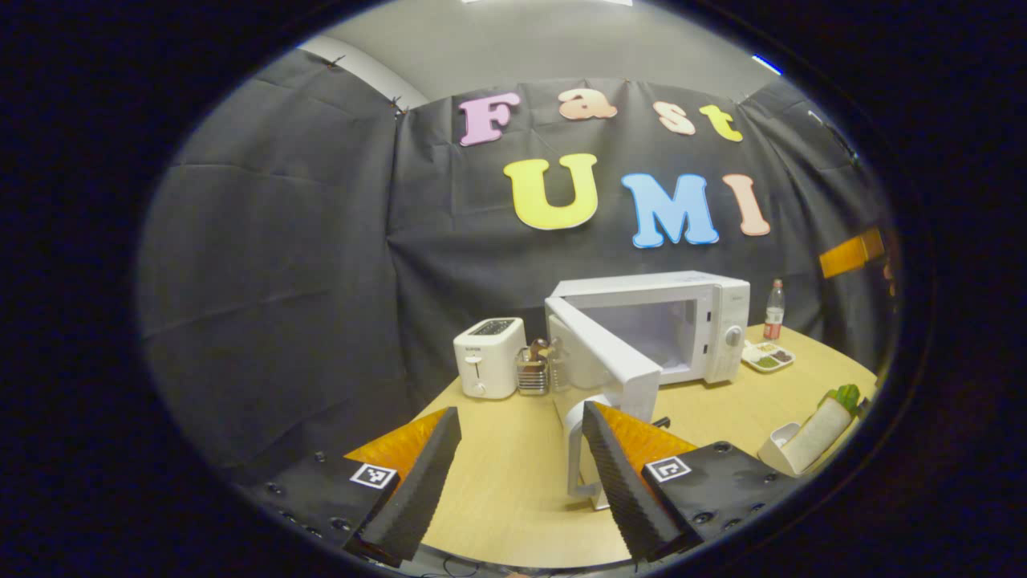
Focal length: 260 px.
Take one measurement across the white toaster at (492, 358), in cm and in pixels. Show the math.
Physical size ≈ 14.2 cm
Endpoints: (456, 358), (514, 358)
Apparent size = 514 − 456 = 58 px
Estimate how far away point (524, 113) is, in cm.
89.9
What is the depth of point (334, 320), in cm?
65.4
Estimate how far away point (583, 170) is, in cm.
85.6
